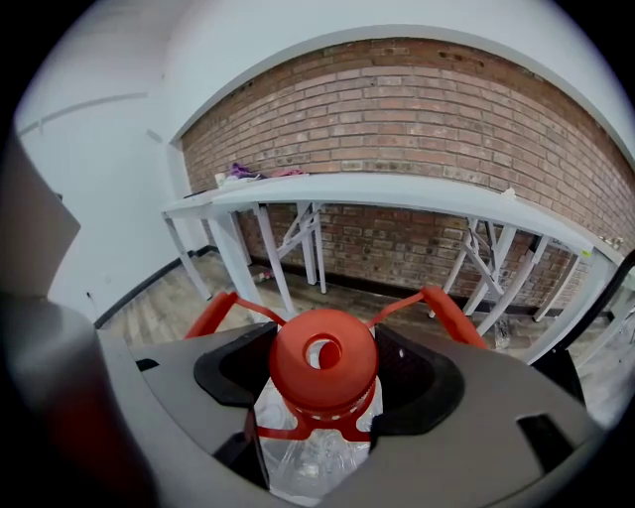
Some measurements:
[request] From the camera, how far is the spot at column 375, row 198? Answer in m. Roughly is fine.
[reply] ~0.17 m.
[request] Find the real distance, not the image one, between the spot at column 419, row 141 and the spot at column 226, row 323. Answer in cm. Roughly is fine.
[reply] ~144 cm.
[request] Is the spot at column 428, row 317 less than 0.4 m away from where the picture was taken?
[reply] No.
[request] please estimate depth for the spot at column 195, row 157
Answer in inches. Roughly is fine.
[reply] ~43 in.
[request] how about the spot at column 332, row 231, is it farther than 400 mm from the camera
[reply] Yes.
